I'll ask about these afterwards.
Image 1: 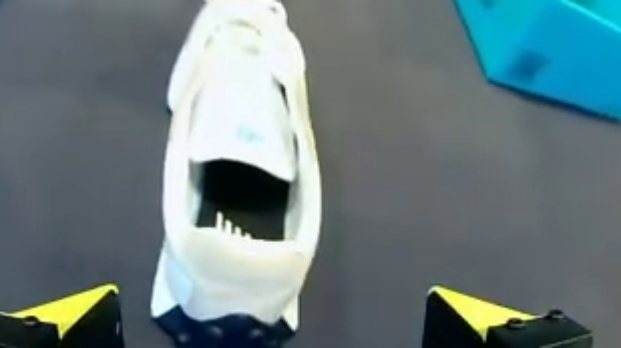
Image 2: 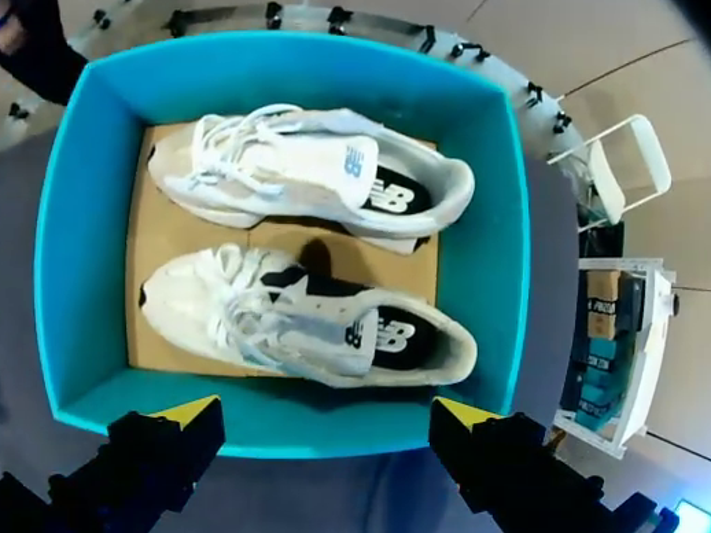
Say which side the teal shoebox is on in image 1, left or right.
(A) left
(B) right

(B)

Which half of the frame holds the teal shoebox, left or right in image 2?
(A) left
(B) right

(A)

